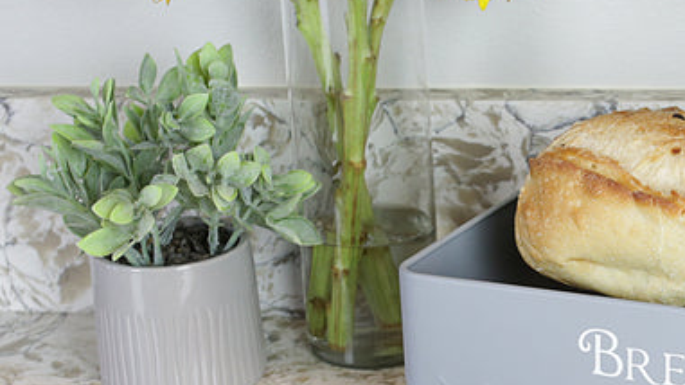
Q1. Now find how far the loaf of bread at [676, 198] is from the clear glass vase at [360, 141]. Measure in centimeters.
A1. 24 cm

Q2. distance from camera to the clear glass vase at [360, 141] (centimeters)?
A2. 114 cm

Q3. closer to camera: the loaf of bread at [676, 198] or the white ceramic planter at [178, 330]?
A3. the loaf of bread

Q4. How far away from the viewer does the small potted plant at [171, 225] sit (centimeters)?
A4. 115 cm

